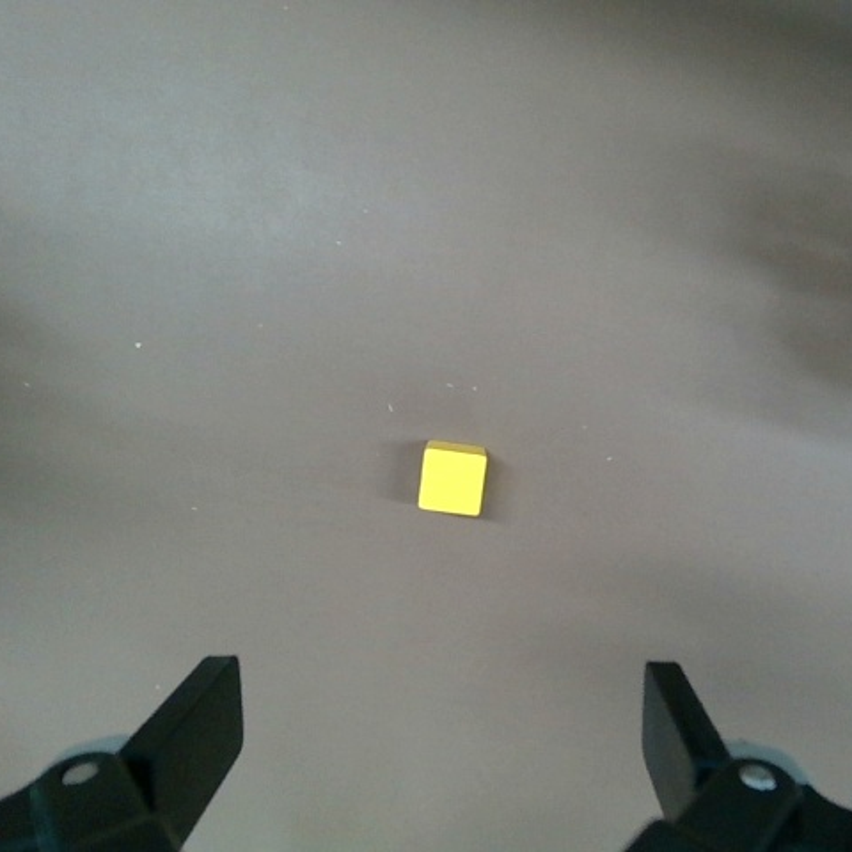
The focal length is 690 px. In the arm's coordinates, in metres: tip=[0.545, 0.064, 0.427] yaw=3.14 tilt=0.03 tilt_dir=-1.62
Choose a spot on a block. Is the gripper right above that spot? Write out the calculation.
Block: pixel (451, 483)
Spot straight below the gripper: (475, 460)
Offset right in the picture ≈ -0.020 m
Offset up in the picture ≈ -0.018 m
Picture right, in the arm's axes = (cos(yaw), sin(yaw)) = (cos(3.14), sin(3.14)) = (-1.000, 0.002)
Picture up, in the arm's axes = (-sin(yaw), cos(yaw)) = (-0.002, -1.000)
Move = offset right × picture right + offset up × picture up = -0.020 × (-1.000, 0.002) + (-0.018) × (-0.002, -1.000) = (0.020, 0.018) m
Goal = tip + move = (0.545, 0.064) + (0.020, 0.018) = (0.565, 0.082) m
Distance to move = √(0.020² + 0.018²) = 0.027 m
Lined up (within 0.02 m)? 0.027 ≥ 0.02, so no
